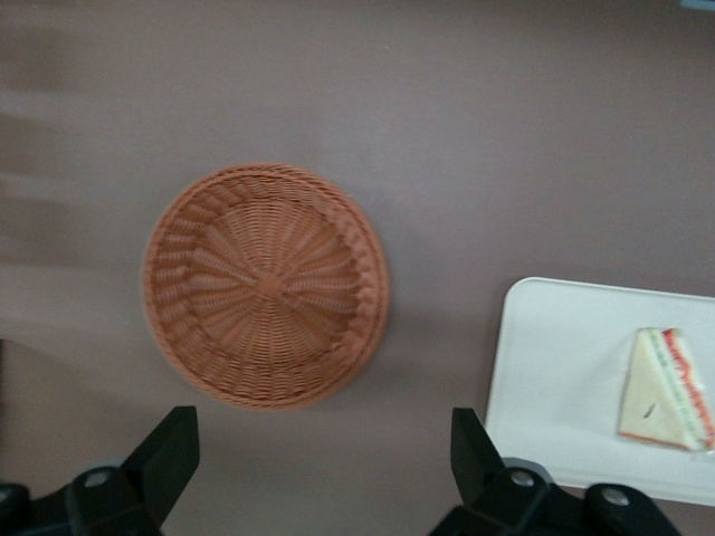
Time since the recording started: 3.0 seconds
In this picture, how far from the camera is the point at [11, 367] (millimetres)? About 594 millimeters.
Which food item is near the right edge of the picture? A sandwich wedge
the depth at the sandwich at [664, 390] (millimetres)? 543 millimeters from the camera.
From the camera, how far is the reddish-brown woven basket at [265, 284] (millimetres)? I'd say 546 millimeters.
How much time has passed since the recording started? 3.0 seconds
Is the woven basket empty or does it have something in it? The woven basket is empty.
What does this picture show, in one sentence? A round woven basket and a white tray holding a sandwich wedge sit on a grey surface, with black gripper jaws at the bottom edge.
